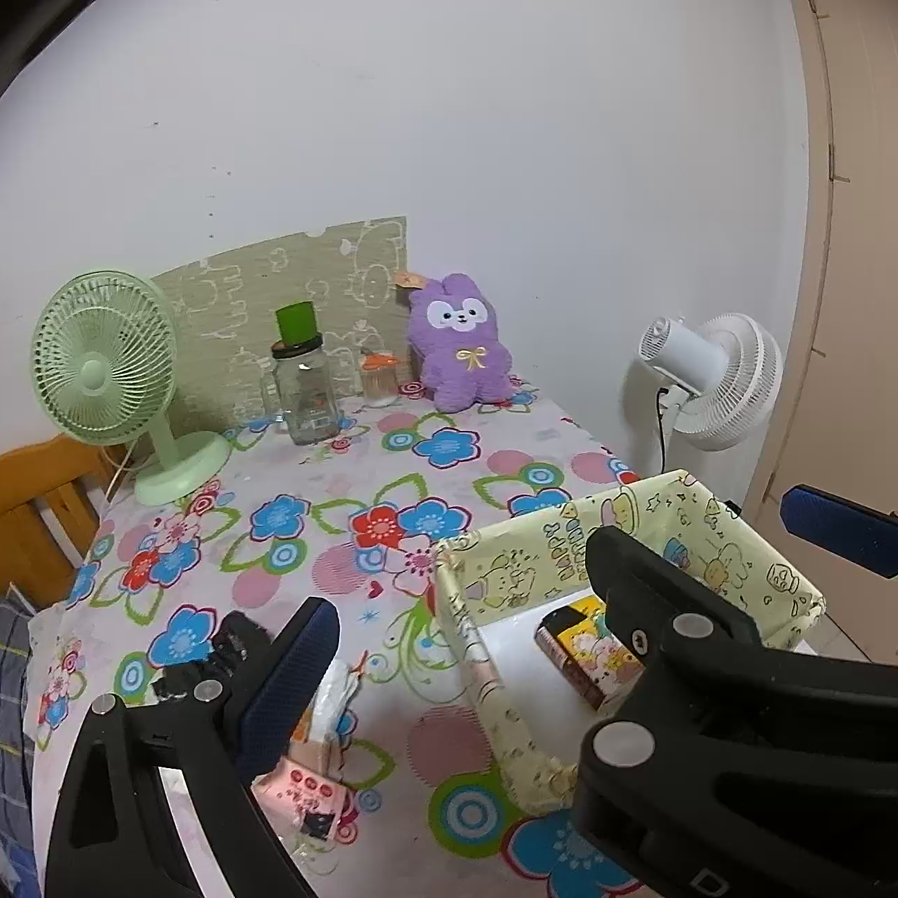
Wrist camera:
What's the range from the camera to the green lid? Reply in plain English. Maybe 0.463 m.
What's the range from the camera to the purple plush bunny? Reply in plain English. Maybe 0.578 m.
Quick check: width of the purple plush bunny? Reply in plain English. Looks like 0.119 m.
